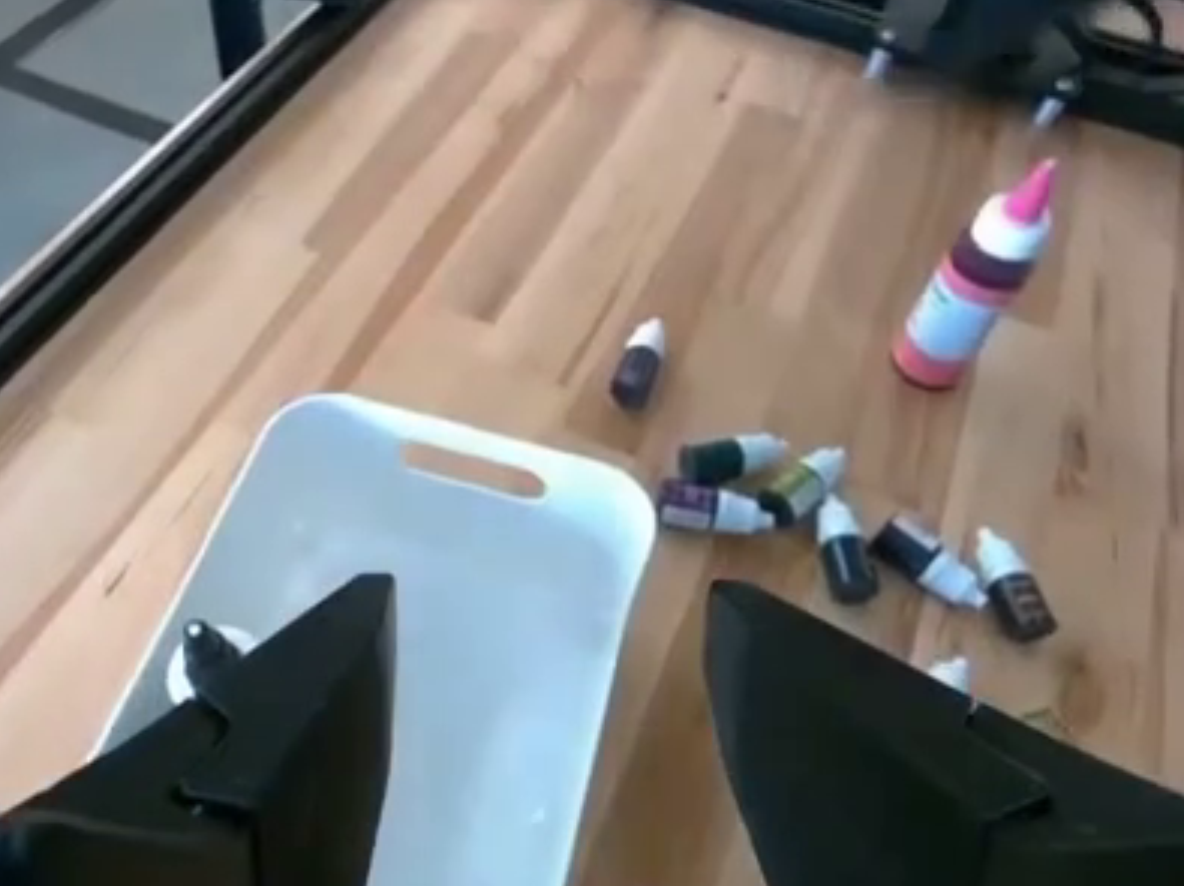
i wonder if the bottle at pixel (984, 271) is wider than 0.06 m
no
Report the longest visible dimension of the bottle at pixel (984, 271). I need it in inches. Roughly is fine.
About 5 in, I think.
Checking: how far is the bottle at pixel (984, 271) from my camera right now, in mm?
It's 418 mm away.
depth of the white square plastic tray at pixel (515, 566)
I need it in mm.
394 mm or so.
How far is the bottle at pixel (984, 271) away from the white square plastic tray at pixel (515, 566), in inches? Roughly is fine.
The distance is about 9 in.
